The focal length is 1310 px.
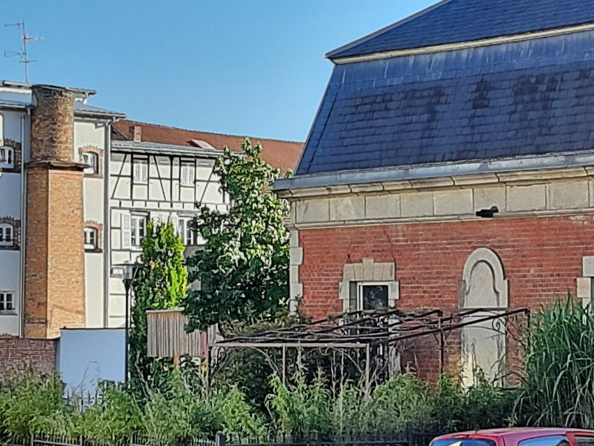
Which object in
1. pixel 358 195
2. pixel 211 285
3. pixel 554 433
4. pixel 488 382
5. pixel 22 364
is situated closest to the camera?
pixel 554 433

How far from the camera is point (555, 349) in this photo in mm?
15917

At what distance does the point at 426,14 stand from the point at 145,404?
10.6 metres

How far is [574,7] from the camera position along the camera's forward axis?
2120 cm

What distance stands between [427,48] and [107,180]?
134 ft

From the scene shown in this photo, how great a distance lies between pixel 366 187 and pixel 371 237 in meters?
0.92

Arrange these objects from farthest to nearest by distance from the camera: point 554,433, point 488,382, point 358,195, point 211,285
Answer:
point 211,285 > point 358,195 > point 488,382 > point 554,433

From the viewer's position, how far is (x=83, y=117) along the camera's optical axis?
199 ft

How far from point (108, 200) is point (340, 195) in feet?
132

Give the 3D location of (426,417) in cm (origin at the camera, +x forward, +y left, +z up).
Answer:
(1571, -156, -233)

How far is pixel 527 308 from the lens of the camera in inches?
772

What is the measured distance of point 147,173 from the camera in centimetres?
6890

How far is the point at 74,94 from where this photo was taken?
2467 inches

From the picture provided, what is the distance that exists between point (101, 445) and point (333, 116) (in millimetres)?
9858

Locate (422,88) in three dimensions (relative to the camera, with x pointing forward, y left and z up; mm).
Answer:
(22362, -2155, 2295)

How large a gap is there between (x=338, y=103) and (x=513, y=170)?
444 centimetres

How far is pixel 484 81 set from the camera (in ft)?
70.8

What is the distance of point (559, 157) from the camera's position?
777 inches

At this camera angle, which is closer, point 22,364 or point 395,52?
point 395,52

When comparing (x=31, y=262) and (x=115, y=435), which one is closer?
(x=115, y=435)

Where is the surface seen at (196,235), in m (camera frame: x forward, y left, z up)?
(67.66, 5.21, -0.65)

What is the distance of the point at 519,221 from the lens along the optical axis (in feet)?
67.5

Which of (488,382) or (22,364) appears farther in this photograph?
(22,364)
